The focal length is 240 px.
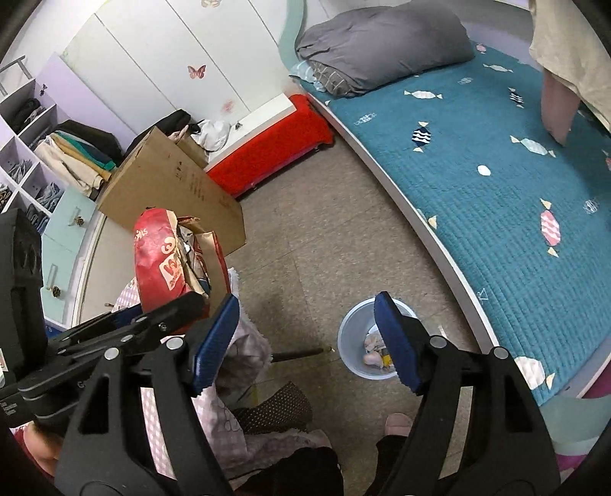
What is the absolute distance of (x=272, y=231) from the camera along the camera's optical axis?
4.449 feet

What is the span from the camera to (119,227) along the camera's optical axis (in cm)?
100.6

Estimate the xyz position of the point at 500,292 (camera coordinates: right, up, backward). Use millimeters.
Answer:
(413, -123, -365)

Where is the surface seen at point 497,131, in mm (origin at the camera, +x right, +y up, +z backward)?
(635, 347, -537)

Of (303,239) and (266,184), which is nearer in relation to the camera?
(303,239)

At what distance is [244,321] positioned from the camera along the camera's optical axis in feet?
1.41

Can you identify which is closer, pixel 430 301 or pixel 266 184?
pixel 430 301

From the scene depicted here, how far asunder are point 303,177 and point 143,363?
57.60 inches

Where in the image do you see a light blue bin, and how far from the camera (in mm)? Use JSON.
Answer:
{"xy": [349, 354], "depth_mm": 655}

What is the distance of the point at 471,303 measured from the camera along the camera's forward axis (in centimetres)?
42.9

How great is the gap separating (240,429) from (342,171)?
1.31 metres

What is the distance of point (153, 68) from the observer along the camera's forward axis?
974 millimetres

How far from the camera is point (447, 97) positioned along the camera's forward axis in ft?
2.31

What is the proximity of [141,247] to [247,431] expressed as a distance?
0.52 metres

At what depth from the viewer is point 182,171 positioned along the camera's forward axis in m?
1.07

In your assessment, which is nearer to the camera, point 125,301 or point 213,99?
point 125,301

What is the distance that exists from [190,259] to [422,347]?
167 millimetres

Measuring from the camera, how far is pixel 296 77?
4.273ft
